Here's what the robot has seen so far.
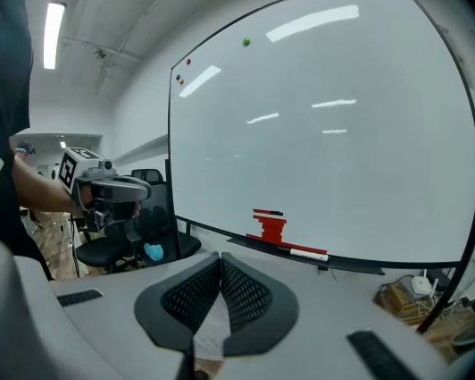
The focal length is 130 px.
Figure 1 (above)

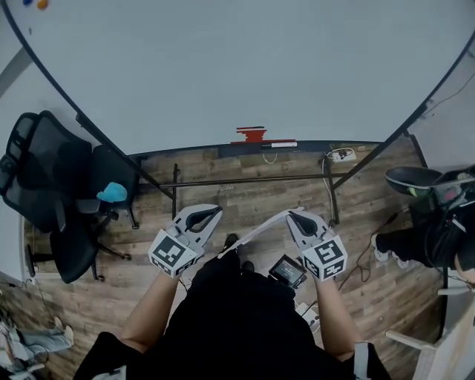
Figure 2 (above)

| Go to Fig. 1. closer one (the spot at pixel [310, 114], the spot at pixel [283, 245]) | the spot at pixel [310, 114] |
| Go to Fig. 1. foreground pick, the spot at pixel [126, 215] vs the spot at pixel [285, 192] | the spot at pixel [126, 215] |
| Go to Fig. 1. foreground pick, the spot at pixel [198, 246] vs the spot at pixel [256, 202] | the spot at pixel [256, 202] |
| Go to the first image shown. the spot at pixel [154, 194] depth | 52.1 inches |
